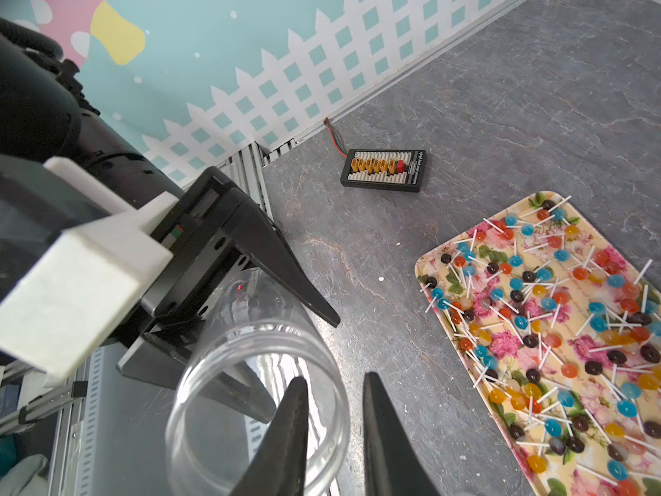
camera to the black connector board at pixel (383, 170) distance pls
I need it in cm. 48.2
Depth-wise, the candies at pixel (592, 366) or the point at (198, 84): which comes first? candies at pixel (592, 366)
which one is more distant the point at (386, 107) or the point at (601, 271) point at (386, 107)
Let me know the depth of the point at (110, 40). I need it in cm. 44.3
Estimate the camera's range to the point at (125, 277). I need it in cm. 6.9
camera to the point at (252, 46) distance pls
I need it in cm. 51.1
